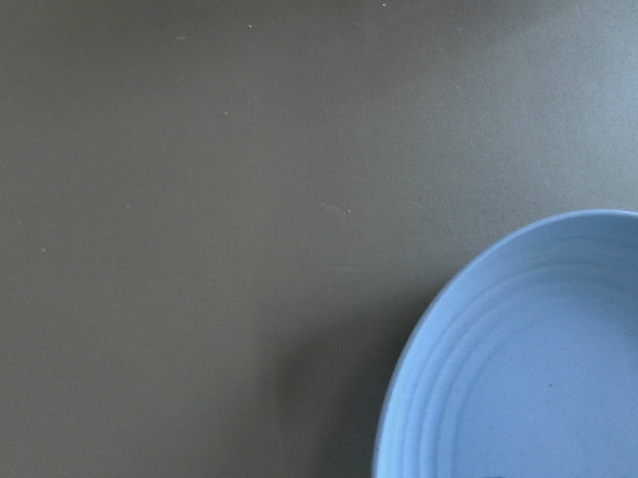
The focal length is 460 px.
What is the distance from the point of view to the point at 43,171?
0.605 ft

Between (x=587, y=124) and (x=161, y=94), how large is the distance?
0.215 metres

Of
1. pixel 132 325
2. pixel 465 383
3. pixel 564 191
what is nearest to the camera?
pixel 132 325

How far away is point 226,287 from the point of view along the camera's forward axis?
19.3 cm

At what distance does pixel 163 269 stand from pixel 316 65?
116 millimetres

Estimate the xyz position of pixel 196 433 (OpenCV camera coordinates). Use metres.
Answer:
(-0.048, 0.076, 0.182)

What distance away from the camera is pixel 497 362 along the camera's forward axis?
21.2cm

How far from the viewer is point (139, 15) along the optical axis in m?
0.202

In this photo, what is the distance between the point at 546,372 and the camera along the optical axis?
0.711 ft

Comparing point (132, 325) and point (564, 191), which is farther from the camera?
point (564, 191)

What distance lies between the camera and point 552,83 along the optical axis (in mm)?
245

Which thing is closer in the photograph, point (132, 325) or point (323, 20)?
point (132, 325)

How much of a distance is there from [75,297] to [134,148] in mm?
64

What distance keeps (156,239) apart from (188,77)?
0.073m

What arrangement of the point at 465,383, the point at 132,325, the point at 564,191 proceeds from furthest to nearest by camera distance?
the point at 564,191, the point at 465,383, the point at 132,325

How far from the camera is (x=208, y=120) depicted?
202 millimetres

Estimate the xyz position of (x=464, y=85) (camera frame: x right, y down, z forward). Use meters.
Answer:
(0.072, -0.079, 0.233)

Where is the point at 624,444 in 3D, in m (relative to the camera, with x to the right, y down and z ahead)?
(0.145, 0.096, 0.218)

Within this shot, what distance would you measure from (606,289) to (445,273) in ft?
0.266

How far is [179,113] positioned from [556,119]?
18.9cm

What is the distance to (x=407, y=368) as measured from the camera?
0.176m

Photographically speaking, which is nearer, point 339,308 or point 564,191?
point 339,308

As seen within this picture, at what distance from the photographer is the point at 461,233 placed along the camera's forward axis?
221 millimetres
